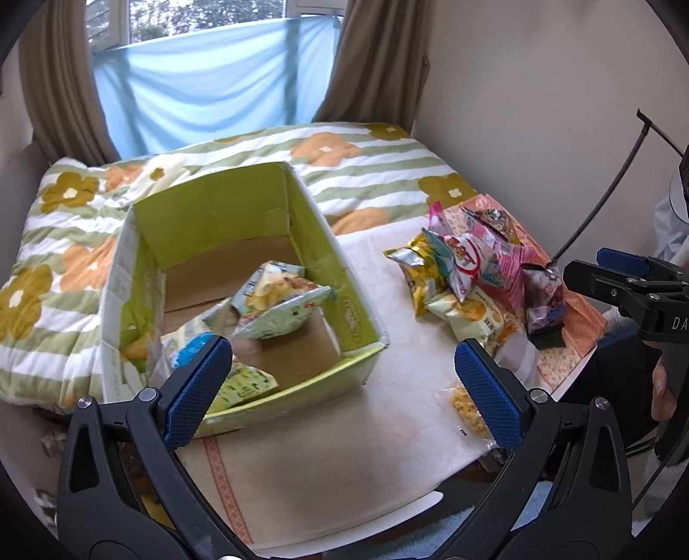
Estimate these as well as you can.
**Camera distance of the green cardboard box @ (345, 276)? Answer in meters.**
0.270

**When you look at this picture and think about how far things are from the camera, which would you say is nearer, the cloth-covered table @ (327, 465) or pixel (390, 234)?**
cloth-covered table @ (327, 465)

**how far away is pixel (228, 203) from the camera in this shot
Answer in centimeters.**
38.8

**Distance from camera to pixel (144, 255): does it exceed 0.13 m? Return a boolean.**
true

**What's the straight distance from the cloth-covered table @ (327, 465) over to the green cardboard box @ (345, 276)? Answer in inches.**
8.7

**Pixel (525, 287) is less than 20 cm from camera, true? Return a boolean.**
false

